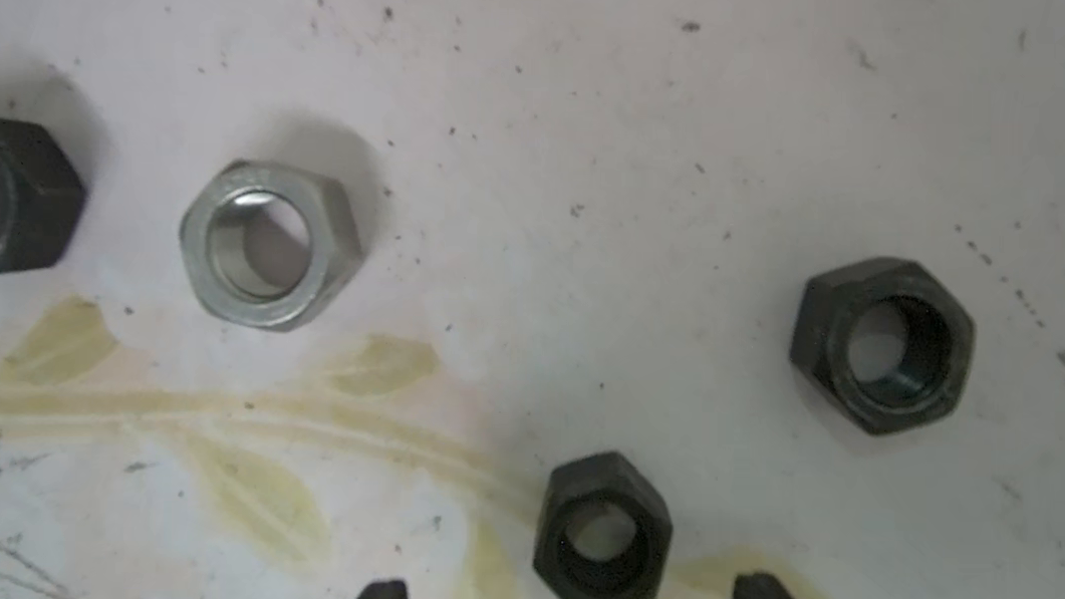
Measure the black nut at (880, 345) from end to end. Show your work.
Actual size: about 2.4 cm
Edge pixels: (830, 398), (940, 284)
Size in the image = sqrt((940 - 830)^2 + (398 - 284)^2) = 158 px
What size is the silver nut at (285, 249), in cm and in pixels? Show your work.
Actual size: about 2.8 cm
Edge pixels: (180, 227), (358, 265)
Size in the image = sqrt((358 - 180)^2 + (265 - 227)^2) = 182 px
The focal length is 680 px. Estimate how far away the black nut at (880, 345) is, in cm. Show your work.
Depth = focal length * actual size / size in the image = 680 * 2.4 / 158 = 10.3 cm
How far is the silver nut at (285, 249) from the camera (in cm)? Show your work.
Depth = focal length * actual size / size in the image = 680 * 2.8 / 182 = 10.5 cm
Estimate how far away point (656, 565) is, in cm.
10.9
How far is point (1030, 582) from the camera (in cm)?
11.9
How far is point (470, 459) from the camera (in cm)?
12.0
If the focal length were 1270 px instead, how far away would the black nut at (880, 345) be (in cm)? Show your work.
Depth = focal length * actual size / size in the image = 1270 * 2.4 / 158 = 19.3 cm
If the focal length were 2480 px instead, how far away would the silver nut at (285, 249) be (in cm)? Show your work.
Depth = focal length * actual size / size in the image = 2480 * 2.8 / 182 = 38.2 cm
